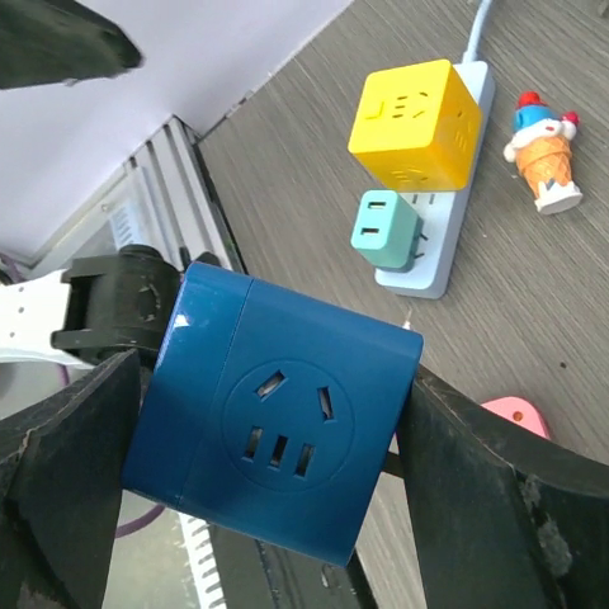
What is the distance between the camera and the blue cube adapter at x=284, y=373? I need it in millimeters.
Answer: 125
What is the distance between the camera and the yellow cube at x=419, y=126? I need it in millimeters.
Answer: 325
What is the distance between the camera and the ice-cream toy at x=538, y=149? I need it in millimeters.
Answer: 334
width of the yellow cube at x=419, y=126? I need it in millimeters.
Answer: 85
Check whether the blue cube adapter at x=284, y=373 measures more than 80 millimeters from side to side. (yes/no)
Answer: No.
